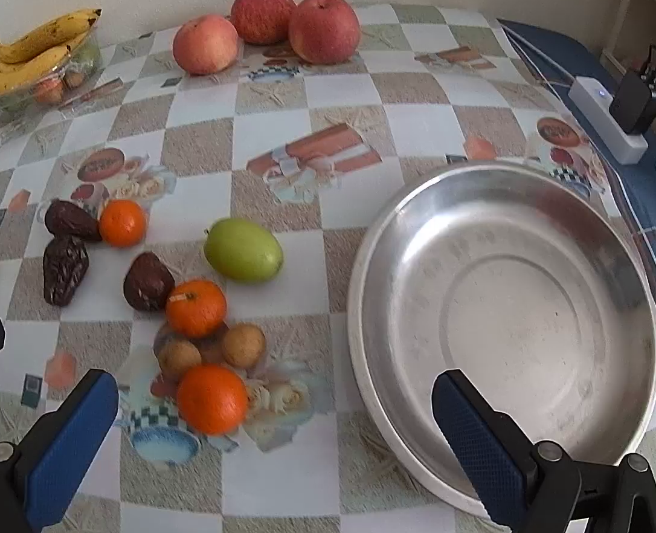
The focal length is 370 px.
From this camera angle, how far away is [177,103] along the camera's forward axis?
1.007 feet

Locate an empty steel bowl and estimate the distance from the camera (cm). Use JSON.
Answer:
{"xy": [505, 316], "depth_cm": 22.0}

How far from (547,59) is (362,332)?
1.455 feet

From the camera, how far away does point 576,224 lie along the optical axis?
9.15 inches

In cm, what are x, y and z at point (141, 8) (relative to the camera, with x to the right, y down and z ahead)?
(-24.0, -35.9, 37.0)

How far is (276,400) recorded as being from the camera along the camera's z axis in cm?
19.7

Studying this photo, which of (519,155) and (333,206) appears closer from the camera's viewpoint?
(333,206)

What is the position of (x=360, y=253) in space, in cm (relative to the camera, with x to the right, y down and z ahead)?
(1.8, -0.7, 20.4)

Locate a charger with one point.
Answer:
[638,101]

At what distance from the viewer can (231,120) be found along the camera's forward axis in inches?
11.41

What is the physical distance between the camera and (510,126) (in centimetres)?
28.9

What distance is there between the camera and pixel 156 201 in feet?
0.853

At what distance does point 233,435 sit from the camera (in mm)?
186

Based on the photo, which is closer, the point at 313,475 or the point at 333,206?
the point at 313,475

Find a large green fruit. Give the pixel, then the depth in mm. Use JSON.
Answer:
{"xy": [243, 250], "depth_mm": 205}

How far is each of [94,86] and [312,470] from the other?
18.45 inches

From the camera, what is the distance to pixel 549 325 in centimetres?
21.6

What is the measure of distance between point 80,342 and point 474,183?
0.292 m

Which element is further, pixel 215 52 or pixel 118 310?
pixel 215 52

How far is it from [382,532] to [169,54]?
1.664 feet
